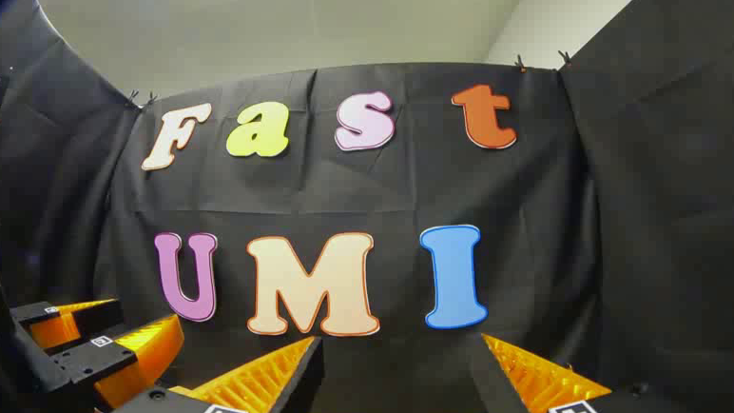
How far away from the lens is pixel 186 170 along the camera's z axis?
0.94 meters

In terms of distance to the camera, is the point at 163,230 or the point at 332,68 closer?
the point at 163,230

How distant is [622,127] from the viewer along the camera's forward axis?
0.60 metres

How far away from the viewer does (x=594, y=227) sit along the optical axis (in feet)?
2.27

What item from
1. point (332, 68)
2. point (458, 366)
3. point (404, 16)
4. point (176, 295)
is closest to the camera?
point (458, 366)

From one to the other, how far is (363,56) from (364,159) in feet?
7.11

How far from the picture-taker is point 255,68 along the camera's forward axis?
255.5cm

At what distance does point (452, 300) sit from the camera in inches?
28.36

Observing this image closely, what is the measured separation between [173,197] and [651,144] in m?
1.45

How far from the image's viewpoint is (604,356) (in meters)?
0.56

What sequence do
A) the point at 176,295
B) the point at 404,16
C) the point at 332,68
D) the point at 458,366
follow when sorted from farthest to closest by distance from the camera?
1. the point at 404,16
2. the point at 332,68
3. the point at 176,295
4. the point at 458,366

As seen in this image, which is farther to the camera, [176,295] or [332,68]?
[332,68]

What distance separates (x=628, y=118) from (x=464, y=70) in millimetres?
617

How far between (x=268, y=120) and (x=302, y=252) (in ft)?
1.78

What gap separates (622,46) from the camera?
54.0 centimetres

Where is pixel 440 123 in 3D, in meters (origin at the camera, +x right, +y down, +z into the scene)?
(0.227, -0.299, 0.903)

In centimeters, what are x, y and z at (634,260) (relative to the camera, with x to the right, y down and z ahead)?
(67.5, 15.6, 53.7)

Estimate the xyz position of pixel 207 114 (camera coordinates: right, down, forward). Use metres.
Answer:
(-0.643, -0.410, 1.042)

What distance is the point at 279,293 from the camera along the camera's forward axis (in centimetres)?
77.3

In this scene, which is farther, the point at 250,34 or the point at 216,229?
the point at 250,34

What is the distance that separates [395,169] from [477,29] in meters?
2.24

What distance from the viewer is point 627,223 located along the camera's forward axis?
1.893 feet

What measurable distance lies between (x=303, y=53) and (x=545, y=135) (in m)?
2.40
